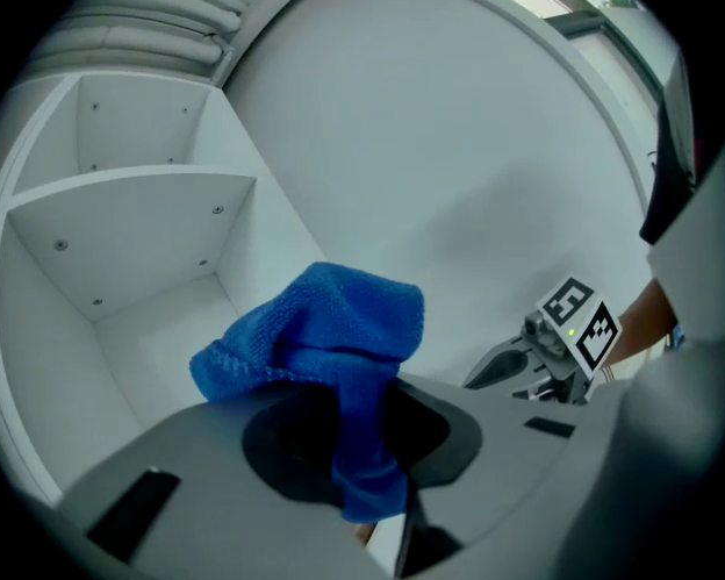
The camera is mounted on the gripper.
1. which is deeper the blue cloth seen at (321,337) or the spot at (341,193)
The spot at (341,193)
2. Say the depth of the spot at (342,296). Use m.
About 0.084 m
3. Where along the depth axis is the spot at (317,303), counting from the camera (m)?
About 0.081 m
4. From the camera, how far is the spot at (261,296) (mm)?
About 254 mm
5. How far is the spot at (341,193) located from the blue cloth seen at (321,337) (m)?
About 0.517 m
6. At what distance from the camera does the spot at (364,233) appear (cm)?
About 50.5 cm
